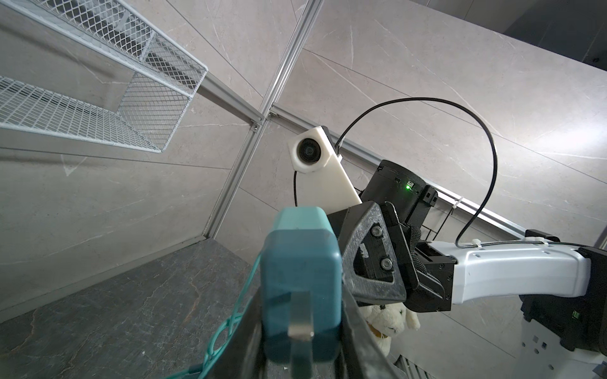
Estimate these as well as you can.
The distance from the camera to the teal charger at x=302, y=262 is 7 cm.
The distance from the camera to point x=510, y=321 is 60 cm.
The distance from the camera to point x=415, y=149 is 66 cm.
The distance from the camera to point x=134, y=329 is 36 cm.
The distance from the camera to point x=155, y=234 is 53 cm.
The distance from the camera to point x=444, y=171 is 64 cm.
